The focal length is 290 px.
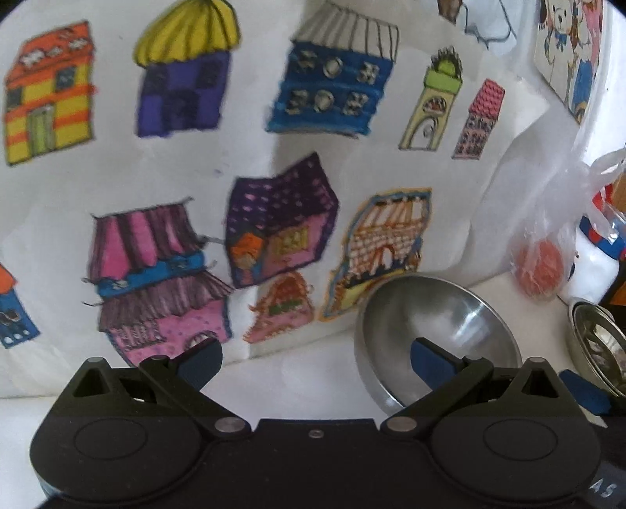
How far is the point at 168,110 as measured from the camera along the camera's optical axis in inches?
3.23

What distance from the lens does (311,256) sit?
16.3 centimetres

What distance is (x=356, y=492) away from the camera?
4.1 centimetres

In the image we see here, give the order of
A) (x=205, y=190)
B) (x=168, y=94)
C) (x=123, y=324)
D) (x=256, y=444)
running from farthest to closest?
(x=123, y=324) → (x=205, y=190) → (x=168, y=94) → (x=256, y=444)

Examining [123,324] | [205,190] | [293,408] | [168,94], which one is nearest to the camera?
[168,94]

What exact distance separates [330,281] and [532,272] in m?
0.280

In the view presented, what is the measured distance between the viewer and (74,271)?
0.323ft

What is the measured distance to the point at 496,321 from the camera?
0.186 metres

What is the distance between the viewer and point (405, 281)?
203 mm

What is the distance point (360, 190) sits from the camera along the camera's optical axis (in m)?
0.150

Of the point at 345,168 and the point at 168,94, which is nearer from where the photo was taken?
the point at 168,94

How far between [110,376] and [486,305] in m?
0.229

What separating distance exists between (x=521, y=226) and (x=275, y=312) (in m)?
0.303

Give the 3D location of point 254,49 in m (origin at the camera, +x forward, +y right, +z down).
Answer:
(0.081, -0.022, -0.079)

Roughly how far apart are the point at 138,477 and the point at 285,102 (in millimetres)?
124

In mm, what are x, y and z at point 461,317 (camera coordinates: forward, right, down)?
(199, 109, 35)

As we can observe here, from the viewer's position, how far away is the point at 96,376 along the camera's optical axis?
0.240ft

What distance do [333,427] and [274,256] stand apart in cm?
10.2

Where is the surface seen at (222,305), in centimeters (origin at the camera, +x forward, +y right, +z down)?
(15.5, -5.1, 1.9)

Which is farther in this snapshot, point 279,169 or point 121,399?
point 279,169

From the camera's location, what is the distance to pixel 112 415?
0.173 ft

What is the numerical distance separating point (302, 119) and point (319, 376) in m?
0.160

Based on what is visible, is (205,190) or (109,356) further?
(109,356)
